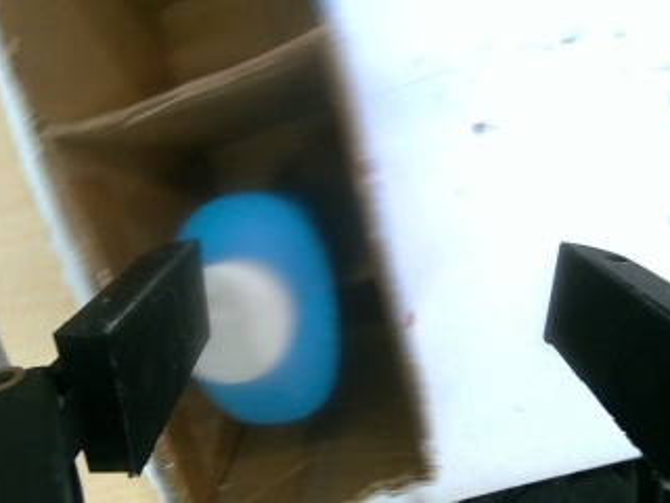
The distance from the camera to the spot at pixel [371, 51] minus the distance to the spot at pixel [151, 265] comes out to 20.3 cm.
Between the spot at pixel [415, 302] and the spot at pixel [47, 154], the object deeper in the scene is the spot at pixel [415, 302].
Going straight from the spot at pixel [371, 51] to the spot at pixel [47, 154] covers 21.2 cm.
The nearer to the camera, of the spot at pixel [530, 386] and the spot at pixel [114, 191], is the spot at pixel [114, 191].
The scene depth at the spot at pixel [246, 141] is 29.9 cm.
